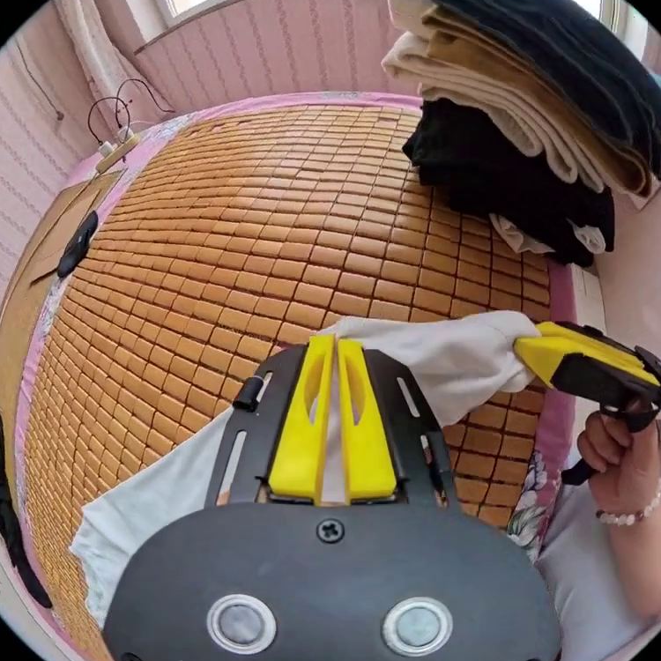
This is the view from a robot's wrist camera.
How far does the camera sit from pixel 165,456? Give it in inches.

7

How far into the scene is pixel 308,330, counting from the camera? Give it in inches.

9

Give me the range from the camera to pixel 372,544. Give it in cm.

4

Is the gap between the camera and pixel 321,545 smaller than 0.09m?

yes

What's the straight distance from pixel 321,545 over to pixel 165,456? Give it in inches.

9

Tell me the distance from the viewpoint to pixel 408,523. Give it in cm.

4

